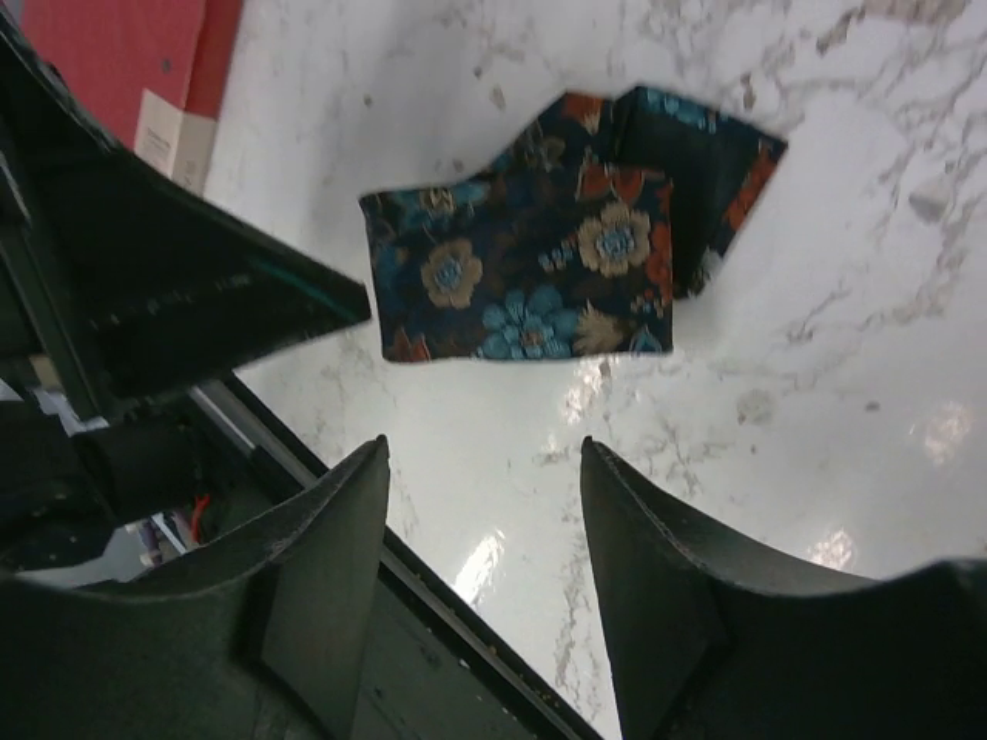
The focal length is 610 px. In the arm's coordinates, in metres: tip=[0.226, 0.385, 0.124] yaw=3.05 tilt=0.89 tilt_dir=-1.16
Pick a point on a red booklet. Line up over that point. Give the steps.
Red booklet: at (145, 62)
Where the gripper would land: (624, 393)
Offset right in the picture ≈ -0.271 m
Offset up in the picture ≈ 0.174 m
Picture right, in the arm's axes = (cos(yaw), sin(yaw)) = (cos(3.05), sin(3.05)) = (-0.996, 0.091)
Picture up, in the arm's axes = (-sin(yaw), cos(yaw)) = (-0.091, -0.996)
Move = offset right × picture right + offset up × picture up = -0.271 × (-0.996, 0.091) + 0.174 × (-0.091, -0.996) = (0.254, -0.198) m
Target = tip + move = (0.226, 0.385) + (0.254, -0.198) = (0.480, 0.187) m
Length of the move = √(0.254² + (-0.198)²) = 0.322 m
Lined up to begin with (within 0.02 m)? 0.322 ≥ 0.02, so no
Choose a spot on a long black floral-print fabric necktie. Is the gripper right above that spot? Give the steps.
Long black floral-print fabric necktie: at (543, 258)
Where the gripper would land: (624, 393)
Offset right in the picture ≈ -0.011 m
Offset up in the picture ≈ 0.051 m
Picture right, in the arm's axes = (cos(yaw), sin(yaw)) = (cos(3.05), sin(3.05)) = (-0.996, 0.091)
Picture up, in the arm's axes = (-sin(yaw), cos(yaw)) = (-0.091, -0.996)
Move = offset right × picture right + offset up × picture up = -0.011 × (-0.996, 0.091) + 0.051 × (-0.091, -0.996) = (0.006, -0.052) m
Target = tip + move = (0.226, 0.385) + (0.006, -0.052) = (0.232, 0.333) m
Length of the move = √(0.006² + (-0.052)²) = 0.052 m
Lined up (within 0.02 m)? 0.052 ≥ 0.02, so no
